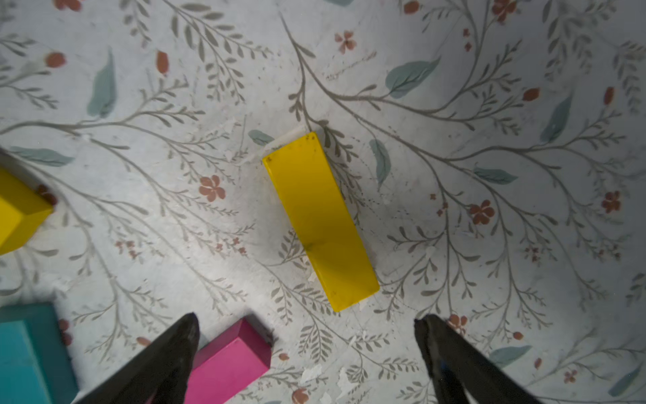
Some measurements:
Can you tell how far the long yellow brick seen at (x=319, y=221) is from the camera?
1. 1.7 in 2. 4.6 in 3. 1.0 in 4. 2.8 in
2
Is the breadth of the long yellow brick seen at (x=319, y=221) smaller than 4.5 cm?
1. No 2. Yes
2
